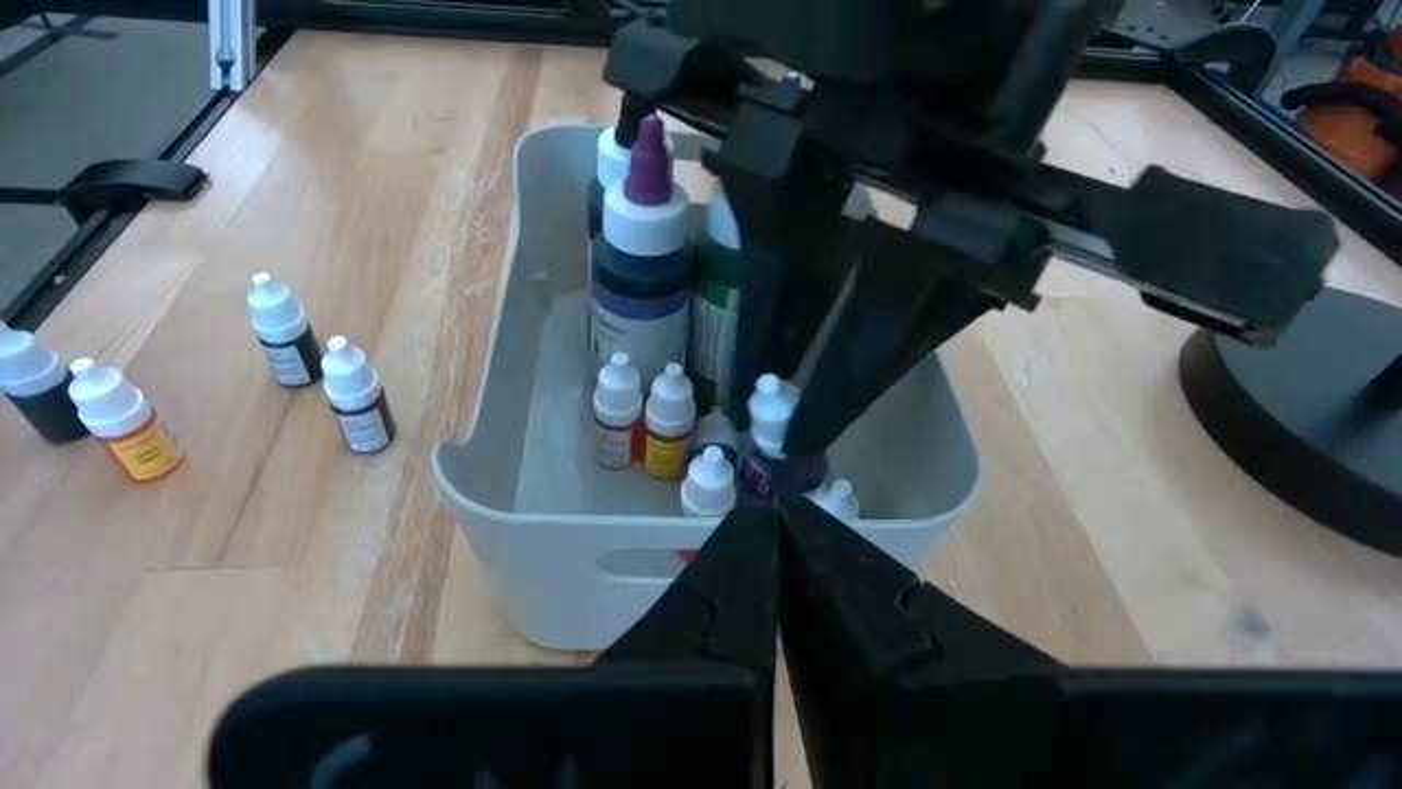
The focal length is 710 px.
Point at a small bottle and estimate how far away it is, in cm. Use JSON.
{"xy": [119, 417], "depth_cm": 22.7}
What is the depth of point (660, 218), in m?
0.222
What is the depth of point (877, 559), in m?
0.081
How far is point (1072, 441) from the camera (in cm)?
30.2
